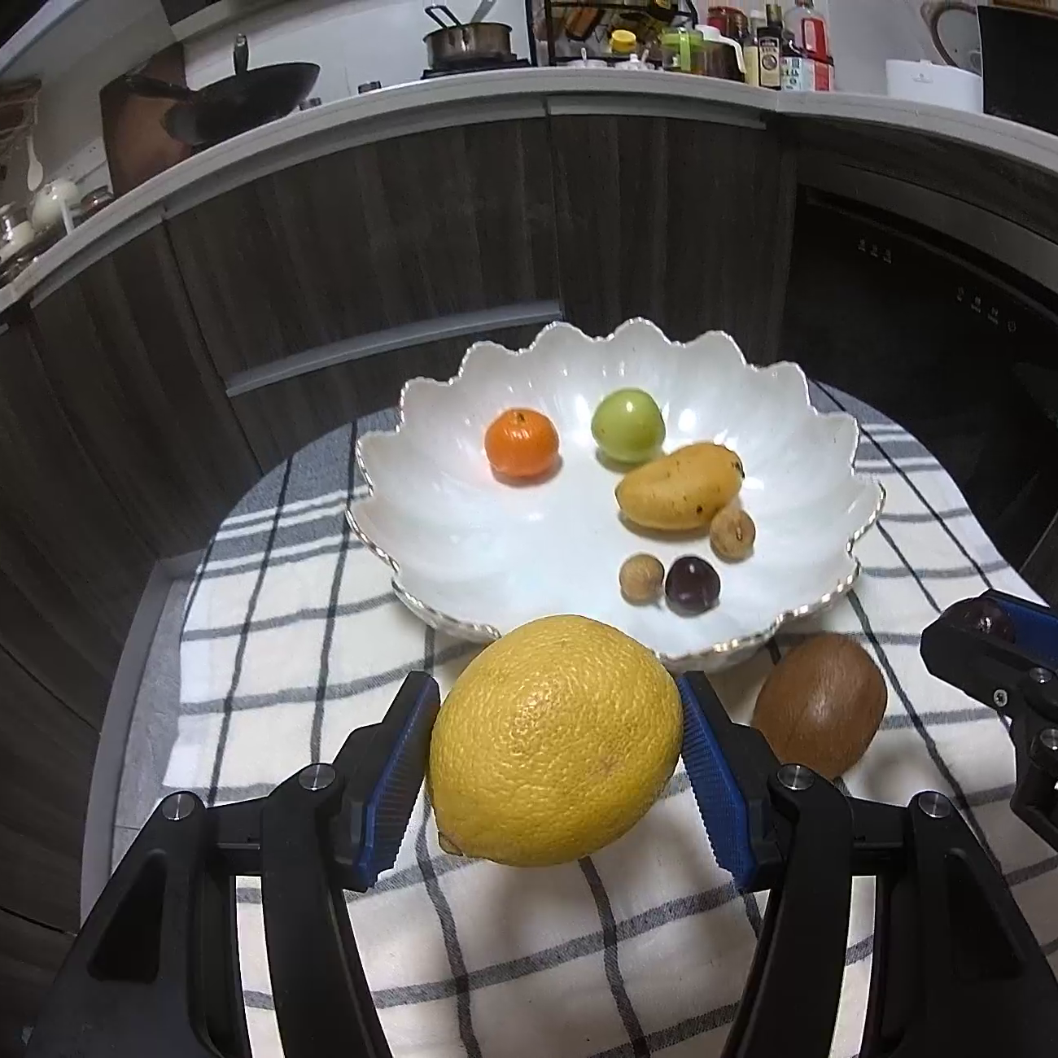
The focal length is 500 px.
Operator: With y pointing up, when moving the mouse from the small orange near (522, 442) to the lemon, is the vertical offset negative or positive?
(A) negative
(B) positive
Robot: (A)
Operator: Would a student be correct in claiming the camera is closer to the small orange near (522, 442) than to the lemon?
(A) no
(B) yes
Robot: (A)
